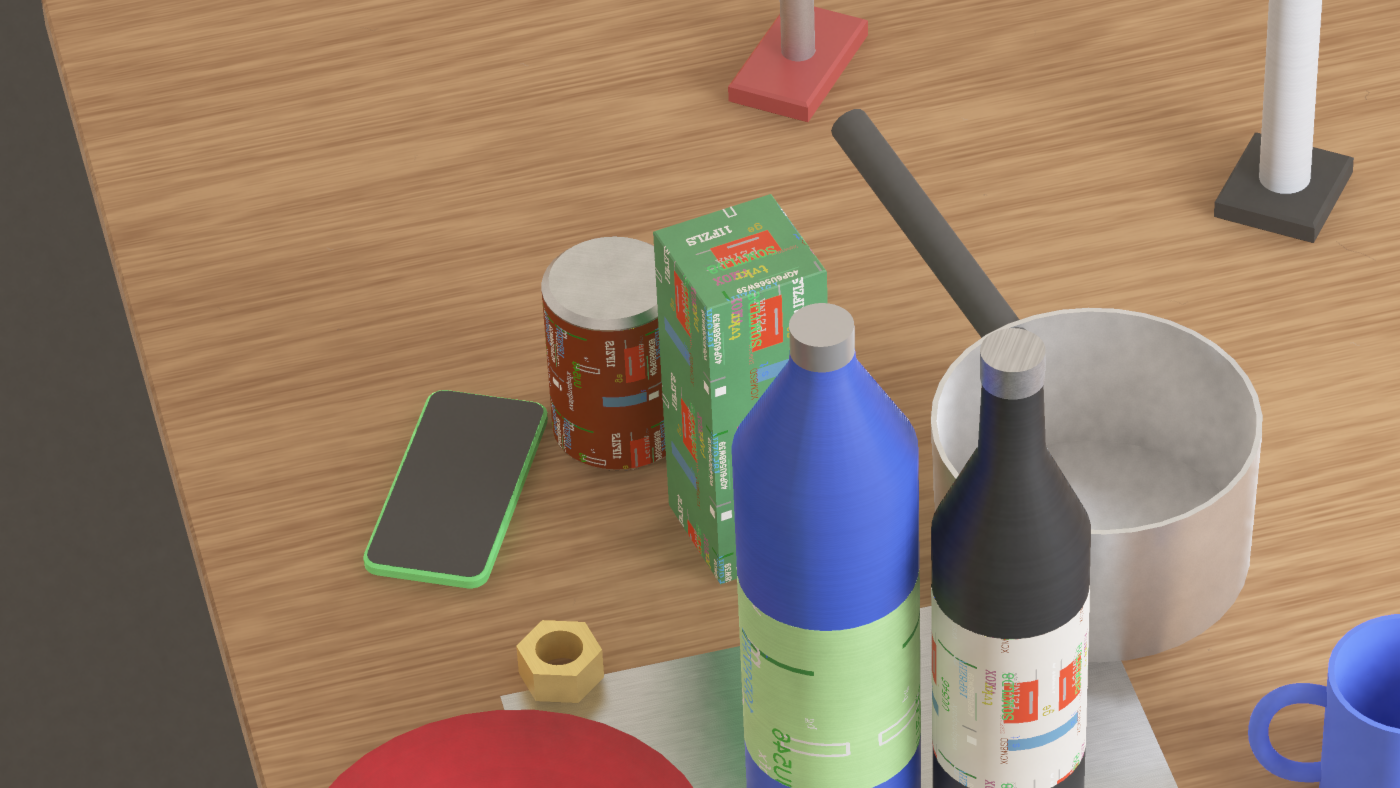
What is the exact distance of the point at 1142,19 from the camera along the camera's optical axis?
284.2 cm

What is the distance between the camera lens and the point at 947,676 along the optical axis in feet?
7.55

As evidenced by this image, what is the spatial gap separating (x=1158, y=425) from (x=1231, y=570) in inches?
4.77

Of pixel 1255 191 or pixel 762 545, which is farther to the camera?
pixel 1255 191

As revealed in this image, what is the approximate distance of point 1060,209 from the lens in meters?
2.72

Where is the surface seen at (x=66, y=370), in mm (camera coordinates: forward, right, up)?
(3830, -508, 19)

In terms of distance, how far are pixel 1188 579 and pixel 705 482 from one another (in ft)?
0.83

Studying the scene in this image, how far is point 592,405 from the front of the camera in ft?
8.33

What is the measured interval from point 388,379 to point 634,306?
19.2 cm

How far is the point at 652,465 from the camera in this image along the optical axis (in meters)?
2.58

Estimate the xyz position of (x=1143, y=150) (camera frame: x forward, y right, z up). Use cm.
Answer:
(275.4, 25.6, 14.1)

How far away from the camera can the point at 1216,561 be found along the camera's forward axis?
8.000 ft

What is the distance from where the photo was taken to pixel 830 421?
7.216 ft

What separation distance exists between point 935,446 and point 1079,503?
0.20m

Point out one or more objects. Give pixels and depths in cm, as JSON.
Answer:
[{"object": "bottle", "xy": [1010, 594], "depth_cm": 224.2}, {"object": "phone", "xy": [456, 489], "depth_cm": 255.6}]

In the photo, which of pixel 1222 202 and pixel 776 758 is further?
pixel 1222 202

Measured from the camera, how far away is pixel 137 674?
357.8cm

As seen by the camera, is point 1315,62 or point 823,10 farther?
point 823,10
